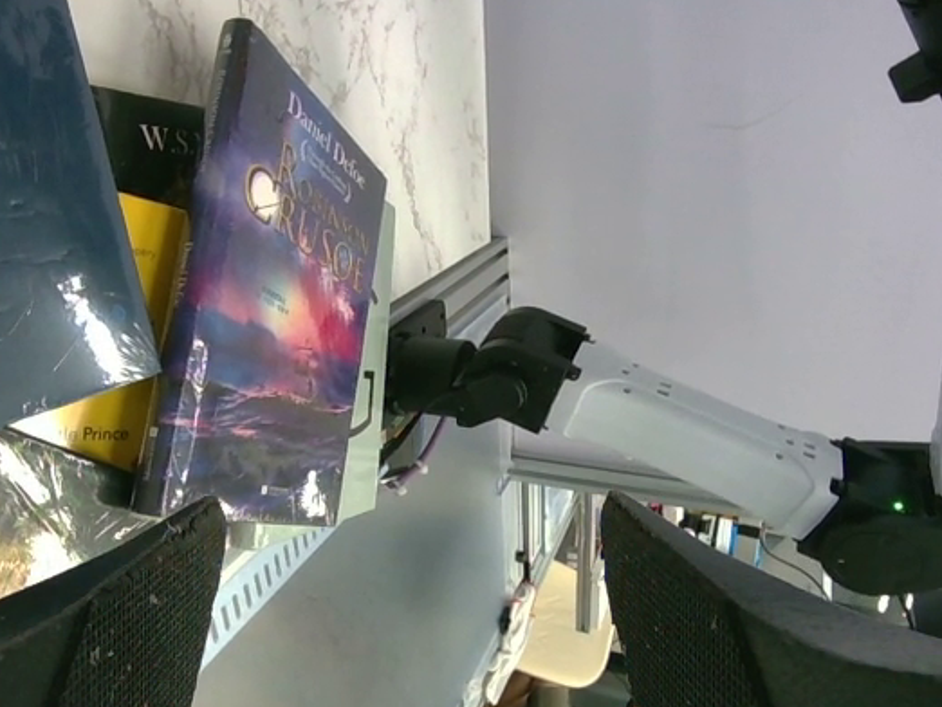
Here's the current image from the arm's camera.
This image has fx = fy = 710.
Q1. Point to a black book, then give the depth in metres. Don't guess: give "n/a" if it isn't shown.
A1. column 154, row 130, 0.31 m

